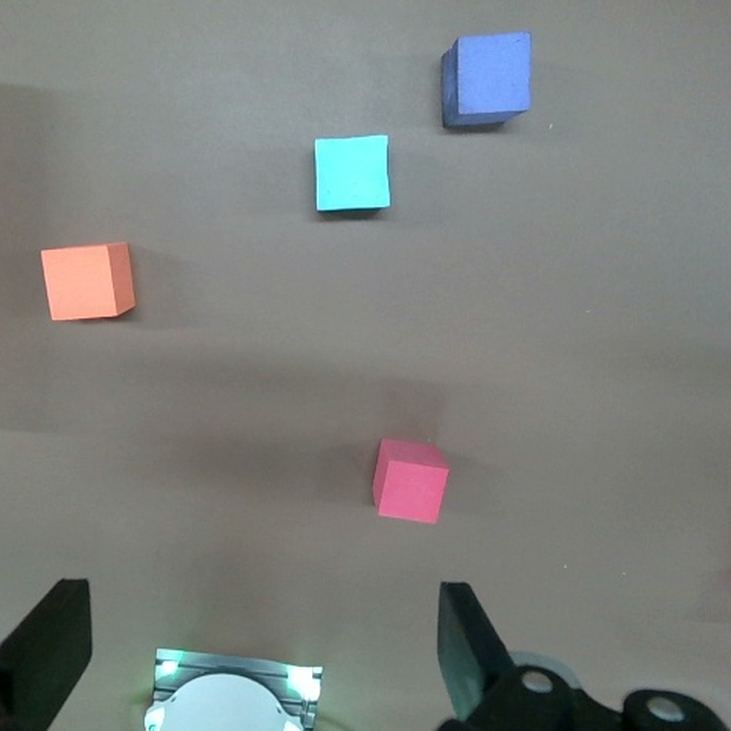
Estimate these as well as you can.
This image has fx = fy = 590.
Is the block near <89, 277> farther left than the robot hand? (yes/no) yes
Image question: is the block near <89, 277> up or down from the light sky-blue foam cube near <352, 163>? down
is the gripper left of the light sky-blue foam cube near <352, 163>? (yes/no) yes
